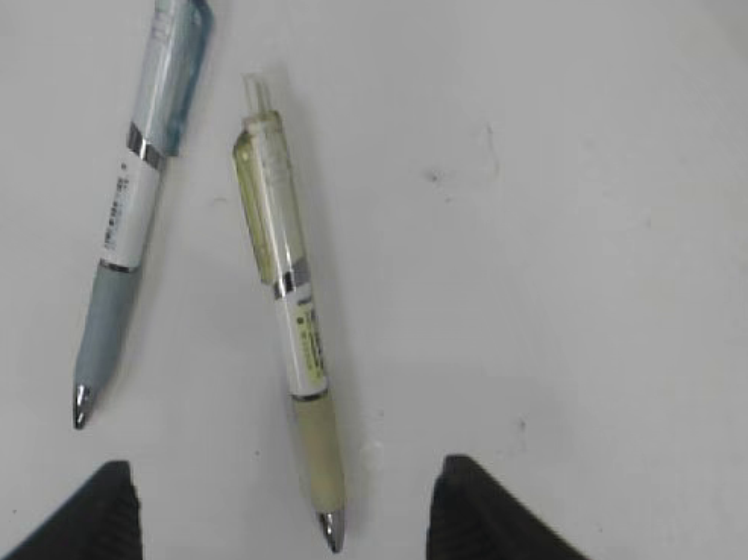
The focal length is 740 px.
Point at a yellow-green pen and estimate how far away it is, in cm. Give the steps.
Position in the image: (289, 310)
Endpoints: (247, 77), (333, 550)
Size in pixels = √((333 − 247)² + (550 − 77)²) = 481 px
Actual size ≈ 14.9 cm
Distance = focal length × actual size ÷ size in pixels = 740 × 14.9 ÷ 481 = 22.9 cm
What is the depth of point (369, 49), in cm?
21.4
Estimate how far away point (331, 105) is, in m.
0.218
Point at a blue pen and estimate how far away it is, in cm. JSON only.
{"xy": [137, 201], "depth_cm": 21.7}
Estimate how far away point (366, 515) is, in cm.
24.7
